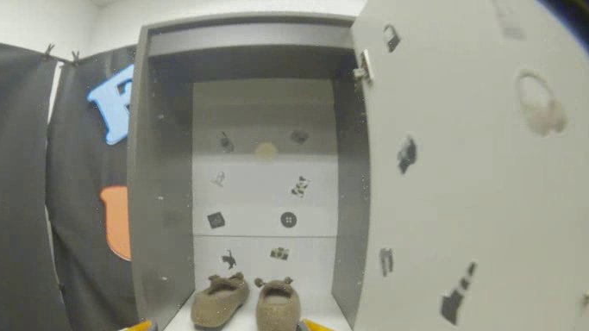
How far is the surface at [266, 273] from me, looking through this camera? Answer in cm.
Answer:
60.8 centimeters
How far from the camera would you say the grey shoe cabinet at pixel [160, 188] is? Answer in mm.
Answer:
453 millimeters
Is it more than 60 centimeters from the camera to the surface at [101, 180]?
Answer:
yes
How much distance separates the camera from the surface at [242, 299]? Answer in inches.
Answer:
19.0 inches
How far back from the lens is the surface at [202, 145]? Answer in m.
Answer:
0.650 meters
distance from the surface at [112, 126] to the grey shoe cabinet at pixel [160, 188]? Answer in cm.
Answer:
70.9 centimeters
